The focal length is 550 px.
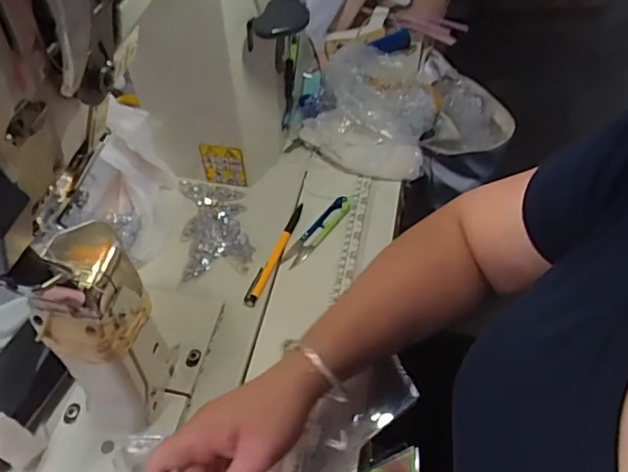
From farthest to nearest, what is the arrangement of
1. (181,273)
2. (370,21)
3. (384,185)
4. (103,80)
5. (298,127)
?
(370,21), (298,127), (384,185), (181,273), (103,80)

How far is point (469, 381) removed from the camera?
367 millimetres

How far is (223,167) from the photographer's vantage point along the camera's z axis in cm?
62.5

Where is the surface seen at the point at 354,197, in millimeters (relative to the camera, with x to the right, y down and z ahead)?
(45, -43, 616)

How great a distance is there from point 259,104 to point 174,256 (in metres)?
0.193

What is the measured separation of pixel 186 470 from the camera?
0.377 metres

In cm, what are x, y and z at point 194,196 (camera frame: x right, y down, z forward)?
(-13.6, -4.5, 62.4)

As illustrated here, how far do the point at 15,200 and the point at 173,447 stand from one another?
0.205 meters

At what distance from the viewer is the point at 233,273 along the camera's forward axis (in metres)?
0.572

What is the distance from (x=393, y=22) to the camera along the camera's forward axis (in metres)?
0.830

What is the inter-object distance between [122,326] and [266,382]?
108 millimetres

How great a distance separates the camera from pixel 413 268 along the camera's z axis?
0.418 m

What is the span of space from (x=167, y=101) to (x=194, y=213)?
0.400 feet

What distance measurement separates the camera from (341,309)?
16.50 inches

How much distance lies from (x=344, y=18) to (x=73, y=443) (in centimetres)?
66.3

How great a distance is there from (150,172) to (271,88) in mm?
168

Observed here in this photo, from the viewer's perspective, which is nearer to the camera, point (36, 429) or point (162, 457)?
point (162, 457)

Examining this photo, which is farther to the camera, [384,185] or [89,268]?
[384,185]

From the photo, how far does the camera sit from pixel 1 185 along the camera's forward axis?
231mm

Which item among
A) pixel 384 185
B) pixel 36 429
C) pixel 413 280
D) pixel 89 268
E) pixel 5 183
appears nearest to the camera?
pixel 5 183

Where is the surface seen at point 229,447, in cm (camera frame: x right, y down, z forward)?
(-5.6, 14.1, 36.6)

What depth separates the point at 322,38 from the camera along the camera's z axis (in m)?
0.830
